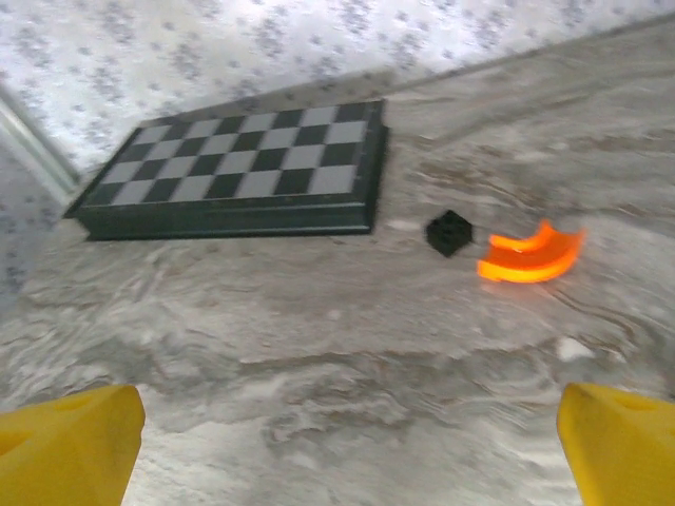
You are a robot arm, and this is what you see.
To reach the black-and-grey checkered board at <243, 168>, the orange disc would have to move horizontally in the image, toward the left.
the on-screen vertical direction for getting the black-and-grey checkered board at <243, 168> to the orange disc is down
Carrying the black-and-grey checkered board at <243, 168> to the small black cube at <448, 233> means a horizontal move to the right in the frame.
